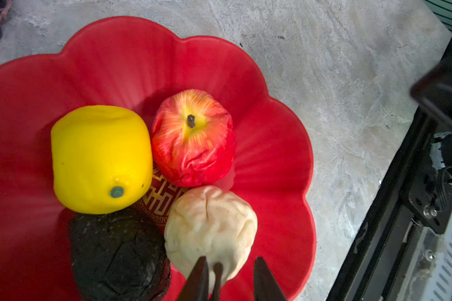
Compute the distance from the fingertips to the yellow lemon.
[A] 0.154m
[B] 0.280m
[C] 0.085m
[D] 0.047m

[C] 0.085m

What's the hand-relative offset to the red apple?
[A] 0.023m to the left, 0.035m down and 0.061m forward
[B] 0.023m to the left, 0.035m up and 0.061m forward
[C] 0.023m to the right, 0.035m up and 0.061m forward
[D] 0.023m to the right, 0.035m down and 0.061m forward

[B] 0.023m to the left, 0.035m up and 0.061m forward

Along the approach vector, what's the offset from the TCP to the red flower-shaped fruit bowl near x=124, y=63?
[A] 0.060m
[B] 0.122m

[B] 0.122m

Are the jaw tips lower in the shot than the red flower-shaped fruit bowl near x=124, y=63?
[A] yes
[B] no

[A] yes

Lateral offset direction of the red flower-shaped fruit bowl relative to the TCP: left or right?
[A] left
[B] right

[A] left

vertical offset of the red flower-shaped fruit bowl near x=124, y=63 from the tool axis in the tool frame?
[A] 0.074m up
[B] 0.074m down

[A] 0.074m up

